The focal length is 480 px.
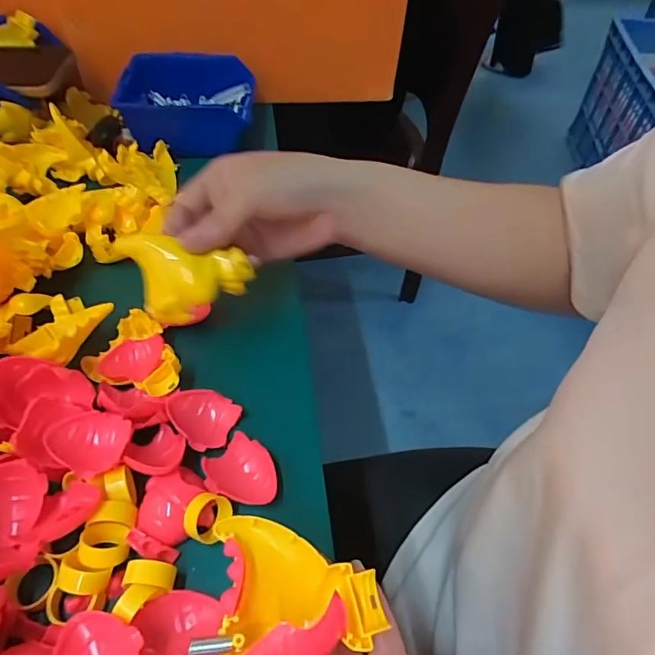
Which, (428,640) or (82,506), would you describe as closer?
(82,506)

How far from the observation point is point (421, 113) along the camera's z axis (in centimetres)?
110.8

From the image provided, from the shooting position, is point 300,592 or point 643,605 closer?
point 643,605

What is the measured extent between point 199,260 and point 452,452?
1.146 feet

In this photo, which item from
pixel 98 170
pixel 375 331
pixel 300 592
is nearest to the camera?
pixel 300 592

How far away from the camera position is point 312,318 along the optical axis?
3.696ft

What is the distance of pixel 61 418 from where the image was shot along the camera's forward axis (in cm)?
27.9

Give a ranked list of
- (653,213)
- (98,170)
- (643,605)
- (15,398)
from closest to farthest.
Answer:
1. (643,605)
2. (653,213)
3. (15,398)
4. (98,170)

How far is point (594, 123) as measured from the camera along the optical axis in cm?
179.8

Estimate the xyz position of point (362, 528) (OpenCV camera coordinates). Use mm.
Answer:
(34, 192, 459)

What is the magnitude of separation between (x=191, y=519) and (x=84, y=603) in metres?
0.062

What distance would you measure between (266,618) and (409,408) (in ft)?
3.202

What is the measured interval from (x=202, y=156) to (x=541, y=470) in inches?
18.07

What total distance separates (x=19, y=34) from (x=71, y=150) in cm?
16.3

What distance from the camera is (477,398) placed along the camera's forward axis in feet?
3.839

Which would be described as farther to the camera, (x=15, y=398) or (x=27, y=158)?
(x=27, y=158)

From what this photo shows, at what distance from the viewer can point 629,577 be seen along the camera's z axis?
0.562 ft

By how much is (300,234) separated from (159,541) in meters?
0.201

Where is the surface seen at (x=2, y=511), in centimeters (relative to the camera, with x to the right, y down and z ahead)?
(-17.5, 9.9, 25.9)

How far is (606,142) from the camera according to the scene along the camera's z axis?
67.16 inches

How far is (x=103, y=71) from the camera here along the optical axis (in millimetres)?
581

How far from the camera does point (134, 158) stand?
0.456 meters

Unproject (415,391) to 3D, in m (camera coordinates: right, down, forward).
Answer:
(0.214, 0.156, 1.167)
